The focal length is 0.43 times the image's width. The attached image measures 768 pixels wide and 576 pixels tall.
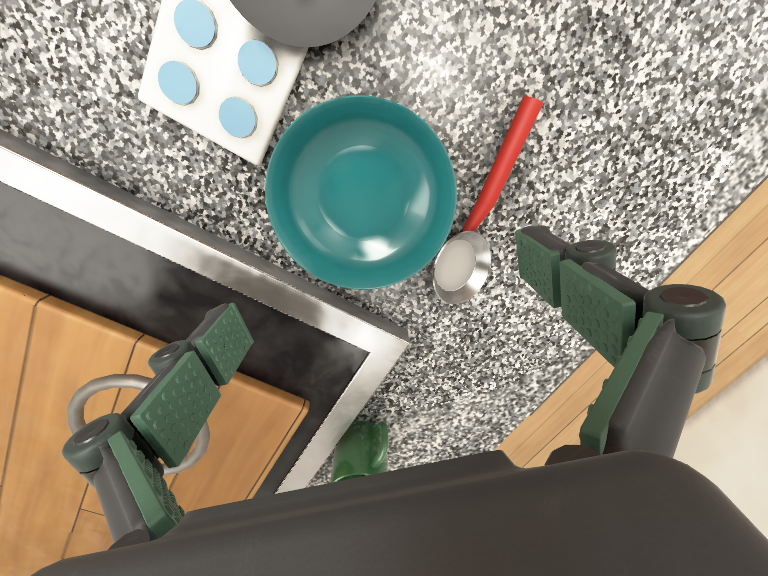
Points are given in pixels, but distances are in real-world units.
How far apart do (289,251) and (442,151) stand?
174 millimetres

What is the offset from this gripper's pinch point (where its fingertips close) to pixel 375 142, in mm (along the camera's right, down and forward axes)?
(-4, -145, 172)

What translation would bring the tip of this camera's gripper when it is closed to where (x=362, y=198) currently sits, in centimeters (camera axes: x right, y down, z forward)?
(-1.9, -9.6, 19.7)

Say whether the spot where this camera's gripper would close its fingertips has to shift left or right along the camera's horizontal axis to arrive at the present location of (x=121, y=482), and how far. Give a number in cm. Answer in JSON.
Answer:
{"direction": "left", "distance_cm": 5.9}

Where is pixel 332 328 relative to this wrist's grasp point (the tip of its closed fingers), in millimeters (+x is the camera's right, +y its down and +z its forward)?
(-61, 50, 265)

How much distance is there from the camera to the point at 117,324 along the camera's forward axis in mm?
425

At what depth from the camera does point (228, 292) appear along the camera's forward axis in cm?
41.7

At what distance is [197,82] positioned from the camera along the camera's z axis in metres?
0.337

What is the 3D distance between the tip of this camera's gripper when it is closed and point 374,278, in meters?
0.202

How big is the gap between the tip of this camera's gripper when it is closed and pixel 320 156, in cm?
22.7

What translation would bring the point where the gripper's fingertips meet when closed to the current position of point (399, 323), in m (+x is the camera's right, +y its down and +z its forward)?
(0.025, 0.048, 0.301)

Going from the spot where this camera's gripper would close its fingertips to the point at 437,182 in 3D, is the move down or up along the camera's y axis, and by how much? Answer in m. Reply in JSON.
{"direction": "up", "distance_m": 0.106}

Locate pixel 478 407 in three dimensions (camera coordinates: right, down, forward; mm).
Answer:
(147, 186, 539)

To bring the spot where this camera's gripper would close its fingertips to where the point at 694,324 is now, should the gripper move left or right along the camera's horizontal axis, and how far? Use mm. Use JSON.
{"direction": "right", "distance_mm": 78}

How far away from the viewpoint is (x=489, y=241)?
1.394 ft

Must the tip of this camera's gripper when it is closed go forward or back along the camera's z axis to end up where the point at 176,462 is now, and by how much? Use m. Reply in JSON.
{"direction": "back", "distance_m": 0.056}

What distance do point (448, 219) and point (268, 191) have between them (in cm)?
17.3

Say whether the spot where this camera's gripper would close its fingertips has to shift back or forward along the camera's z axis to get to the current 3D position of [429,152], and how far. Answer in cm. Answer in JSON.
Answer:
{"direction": "forward", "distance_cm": 15.9}

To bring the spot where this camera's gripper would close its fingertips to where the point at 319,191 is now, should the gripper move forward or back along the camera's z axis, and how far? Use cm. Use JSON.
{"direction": "forward", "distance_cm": 19.3}

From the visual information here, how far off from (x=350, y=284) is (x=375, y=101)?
0.173 meters
